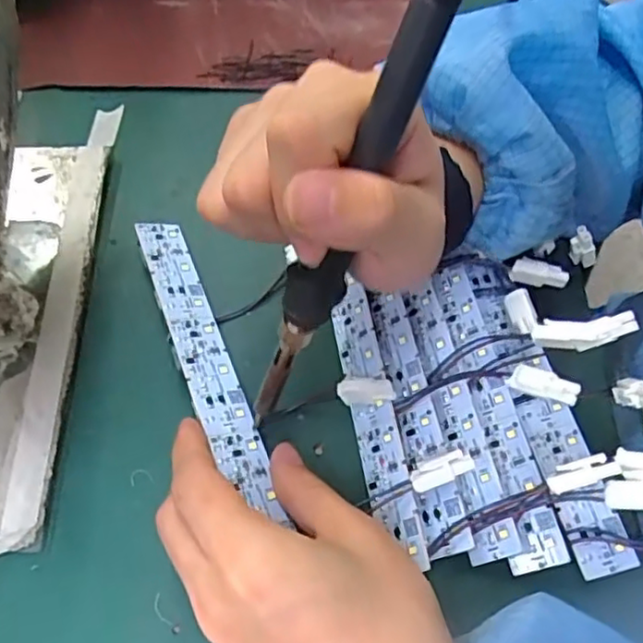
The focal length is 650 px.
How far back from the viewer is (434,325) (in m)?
0.31

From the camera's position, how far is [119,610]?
10.61 inches

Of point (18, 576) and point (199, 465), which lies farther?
point (18, 576)

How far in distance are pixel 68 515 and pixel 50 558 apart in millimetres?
19

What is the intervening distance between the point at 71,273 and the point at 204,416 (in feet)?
0.38

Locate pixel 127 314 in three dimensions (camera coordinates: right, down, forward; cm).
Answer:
(-9.7, -0.3, 32.6)

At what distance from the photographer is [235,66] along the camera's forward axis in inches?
16.21

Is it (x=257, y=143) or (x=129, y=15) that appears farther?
(x=129, y=15)

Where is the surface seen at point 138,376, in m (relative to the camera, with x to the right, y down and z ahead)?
(-0.088, 0.026, 0.311)

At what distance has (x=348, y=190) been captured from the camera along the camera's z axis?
0.20m

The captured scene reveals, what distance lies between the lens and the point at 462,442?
0.950 feet

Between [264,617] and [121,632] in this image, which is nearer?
[264,617]

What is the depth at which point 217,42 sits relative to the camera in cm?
42.3

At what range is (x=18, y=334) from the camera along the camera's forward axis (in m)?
0.31

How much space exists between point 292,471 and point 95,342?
122mm

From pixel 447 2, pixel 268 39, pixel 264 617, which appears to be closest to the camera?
pixel 447 2

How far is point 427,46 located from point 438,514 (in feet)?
0.61

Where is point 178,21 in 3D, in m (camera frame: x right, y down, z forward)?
(-0.095, -0.199, 0.436)

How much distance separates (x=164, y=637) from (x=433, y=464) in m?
0.13

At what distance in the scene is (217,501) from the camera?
22.6 centimetres

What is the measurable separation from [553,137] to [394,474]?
0.15m

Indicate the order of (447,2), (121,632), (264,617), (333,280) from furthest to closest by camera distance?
(121,632) > (333,280) > (264,617) > (447,2)

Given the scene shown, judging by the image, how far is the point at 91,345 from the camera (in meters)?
0.32
